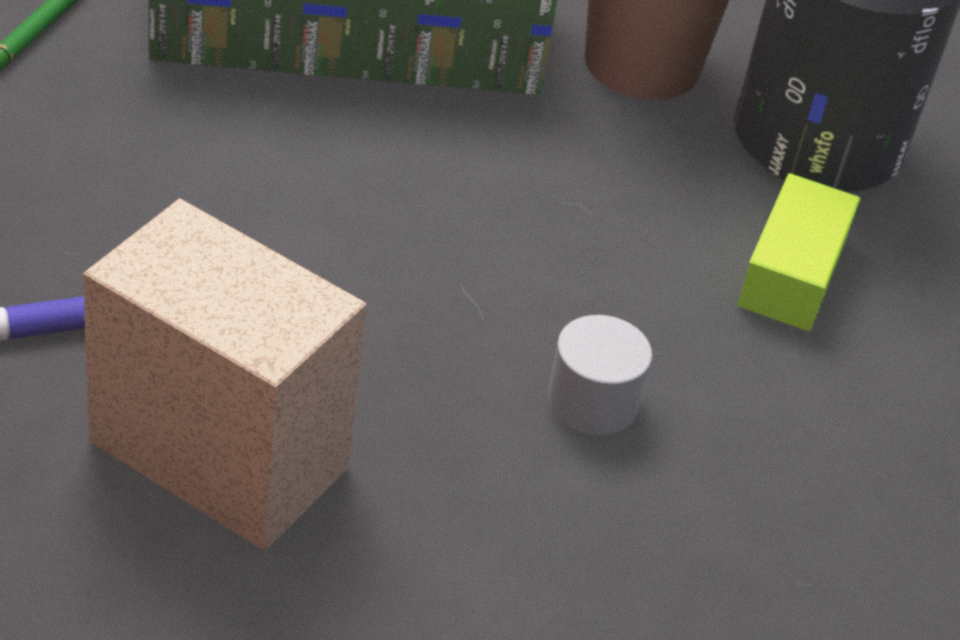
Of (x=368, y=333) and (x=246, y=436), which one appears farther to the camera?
(x=368, y=333)

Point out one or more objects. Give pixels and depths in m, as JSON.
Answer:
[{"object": "cylinder", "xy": [599, 374], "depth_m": 0.720}]

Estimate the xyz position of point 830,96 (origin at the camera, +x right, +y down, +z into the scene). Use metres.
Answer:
(0.150, -0.096, 0.818)

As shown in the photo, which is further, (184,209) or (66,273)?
(66,273)

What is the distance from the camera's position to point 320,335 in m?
0.638

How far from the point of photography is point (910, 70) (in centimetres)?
81.1

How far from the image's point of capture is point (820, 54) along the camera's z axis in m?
0.807

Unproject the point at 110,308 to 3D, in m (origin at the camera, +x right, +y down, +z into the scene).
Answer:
(-0.125, -0.004, 0.649)

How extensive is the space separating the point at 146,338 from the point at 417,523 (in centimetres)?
12.4

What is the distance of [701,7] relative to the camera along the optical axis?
0.854 meters

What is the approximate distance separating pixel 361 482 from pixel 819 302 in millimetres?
208

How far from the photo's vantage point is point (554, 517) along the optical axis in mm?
708

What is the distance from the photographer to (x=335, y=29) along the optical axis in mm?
858

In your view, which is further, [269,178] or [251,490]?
[269,178]

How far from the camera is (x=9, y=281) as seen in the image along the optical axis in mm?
760

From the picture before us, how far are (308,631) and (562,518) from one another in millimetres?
108

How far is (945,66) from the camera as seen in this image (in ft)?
3.088

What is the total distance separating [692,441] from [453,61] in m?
0.229
